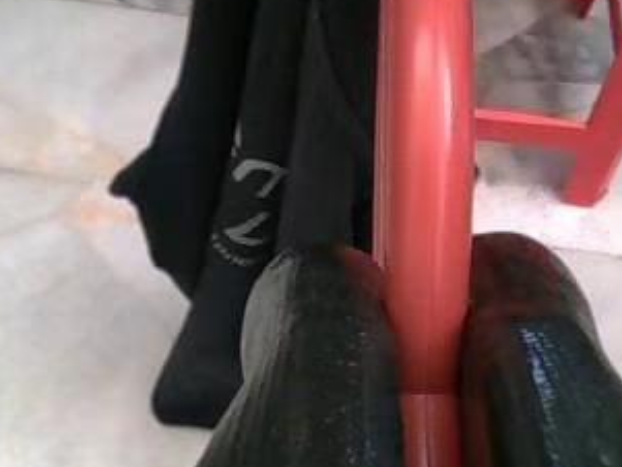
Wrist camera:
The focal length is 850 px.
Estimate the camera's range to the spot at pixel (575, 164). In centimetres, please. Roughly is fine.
91 centimetres.
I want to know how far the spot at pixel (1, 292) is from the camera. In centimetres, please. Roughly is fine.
86 centimetres.
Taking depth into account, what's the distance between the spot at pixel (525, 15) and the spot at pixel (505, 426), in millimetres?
1102 millimetres.
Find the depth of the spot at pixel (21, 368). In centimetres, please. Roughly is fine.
83 centimetres.
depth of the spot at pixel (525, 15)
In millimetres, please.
1091 millimetres.
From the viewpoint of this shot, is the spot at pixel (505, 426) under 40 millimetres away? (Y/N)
N.
